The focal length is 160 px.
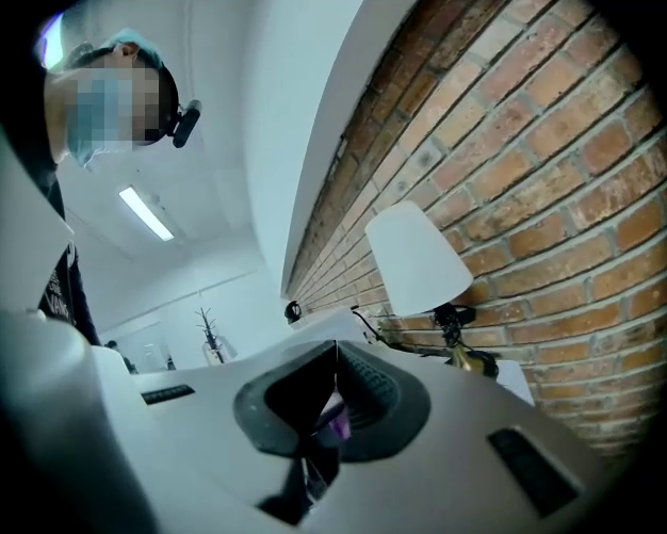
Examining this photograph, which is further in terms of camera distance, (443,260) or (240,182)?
(240,182)

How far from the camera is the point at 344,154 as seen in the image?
1.505 ft

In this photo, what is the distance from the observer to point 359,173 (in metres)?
0.44

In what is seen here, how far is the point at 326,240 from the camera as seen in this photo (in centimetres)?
79.6

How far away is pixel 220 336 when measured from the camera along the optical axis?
2.51 meters

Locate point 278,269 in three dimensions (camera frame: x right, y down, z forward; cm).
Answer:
(-58.3, 2.4, 165.9)

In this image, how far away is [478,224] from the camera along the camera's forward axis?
23.2 centimetres

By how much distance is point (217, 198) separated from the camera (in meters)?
2.07

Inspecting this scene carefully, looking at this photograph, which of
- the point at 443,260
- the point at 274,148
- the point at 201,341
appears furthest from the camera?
the point at 201,341

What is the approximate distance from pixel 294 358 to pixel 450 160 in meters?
0.38

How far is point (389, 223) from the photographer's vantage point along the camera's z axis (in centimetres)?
25.1

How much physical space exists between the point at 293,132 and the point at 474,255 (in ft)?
1.96

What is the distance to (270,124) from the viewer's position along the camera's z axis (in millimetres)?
559

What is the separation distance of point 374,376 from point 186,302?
146.73 inches

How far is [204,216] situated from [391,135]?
3118 millimetres

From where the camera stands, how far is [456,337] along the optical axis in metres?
0.24

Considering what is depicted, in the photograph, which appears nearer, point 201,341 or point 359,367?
point 359,367

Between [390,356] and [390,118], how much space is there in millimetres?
460

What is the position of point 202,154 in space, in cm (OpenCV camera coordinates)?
(-153.2, -131.0, 132.4)

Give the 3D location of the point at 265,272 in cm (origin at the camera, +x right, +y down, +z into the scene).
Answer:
(-137.1, 11.2, 312.0)

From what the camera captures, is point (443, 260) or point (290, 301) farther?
point (290, 301)

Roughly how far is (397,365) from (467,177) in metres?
0.33

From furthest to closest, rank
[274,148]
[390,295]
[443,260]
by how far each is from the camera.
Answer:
[274,148], [390,295], [443,260]
